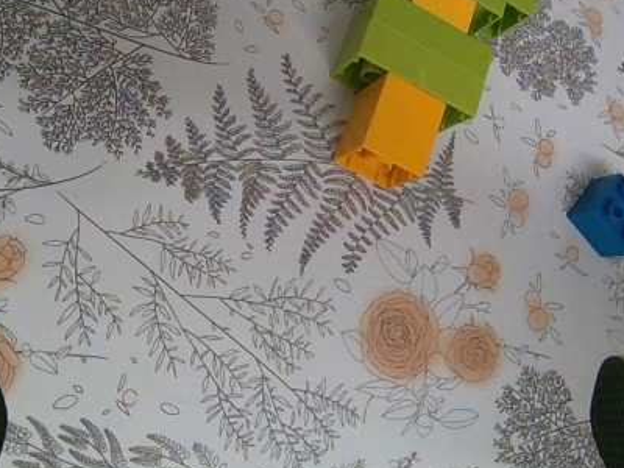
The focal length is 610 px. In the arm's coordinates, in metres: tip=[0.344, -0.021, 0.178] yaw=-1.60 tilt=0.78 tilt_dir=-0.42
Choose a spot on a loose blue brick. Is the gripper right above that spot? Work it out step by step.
Loose blue brick: at (612, 214)
Where the gripper would land: (151, 349)
Offset right in the image ~ 0.227 m
Offset up in the image ~ 0.062 m
Image right, in the arm's axes = (cos(yaw), sin(yaw)) = (cos(-1.60), sin(-1.60)) = (-0.029, -1.000)
Image up, in the arm's axes = (-sin(yaw), cos(yaw)) = (1.000, -0.029)
Move = offset right * image right + offset up * image up = 0.227 * (-0.029, -1.000) + 0.062 * (1.000, -0.029) = (0.055, -0.229) m
Goal = tip + move = (0.344, -0.021) + (0.055, -0.229) = (0.399, -0.250) m
Length of the move = sqrt(0.055**2 + (-0.229)**2) = 0.236 m
Lined up (within 0.02 m)? 0.236 >= 0.02, so no
